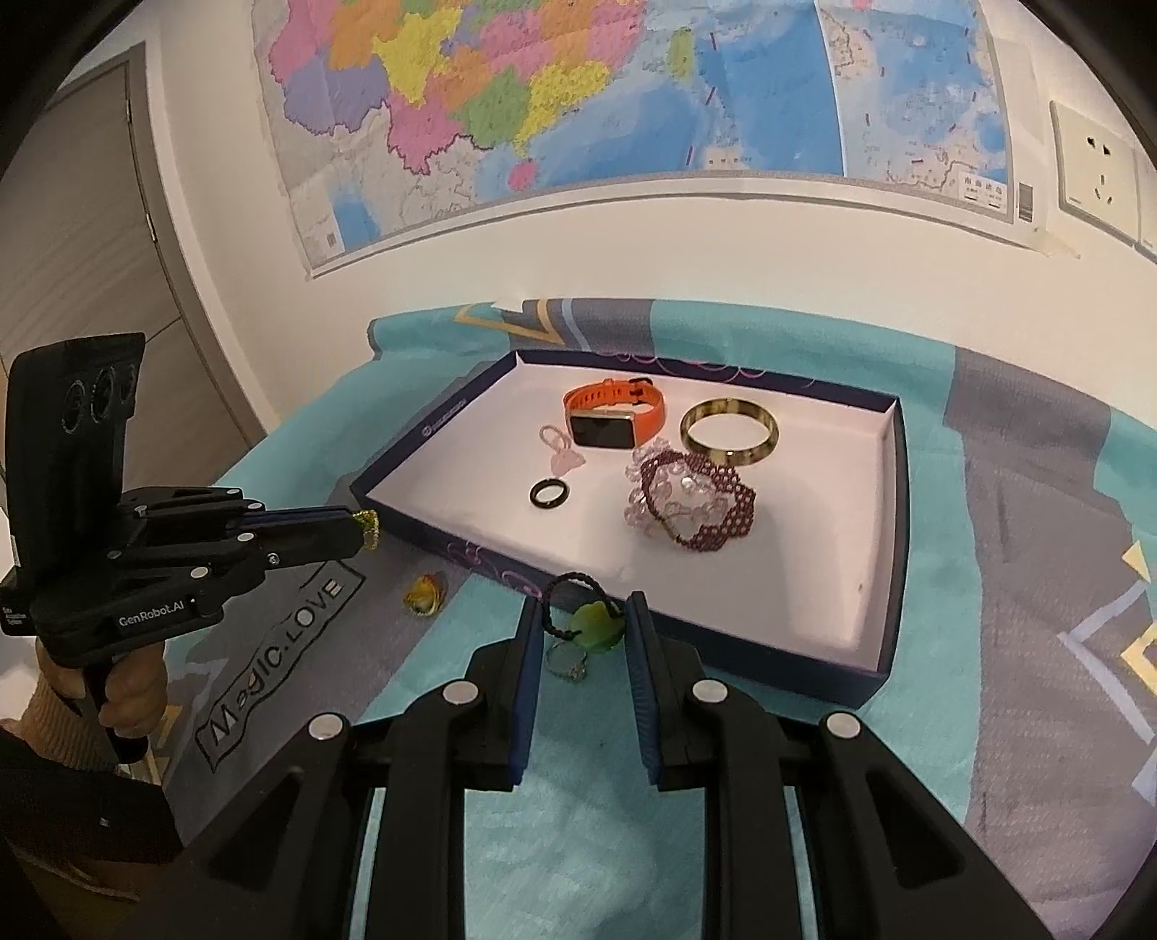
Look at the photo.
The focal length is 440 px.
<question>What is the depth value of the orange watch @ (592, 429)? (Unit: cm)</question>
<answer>27.2</answer>
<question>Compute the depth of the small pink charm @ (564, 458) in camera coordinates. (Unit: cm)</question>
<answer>27.5</answer>
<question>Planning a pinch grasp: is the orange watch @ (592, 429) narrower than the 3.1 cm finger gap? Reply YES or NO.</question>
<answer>NO.</answer>
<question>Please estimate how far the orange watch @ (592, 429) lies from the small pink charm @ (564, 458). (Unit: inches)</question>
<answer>1.0</answer>
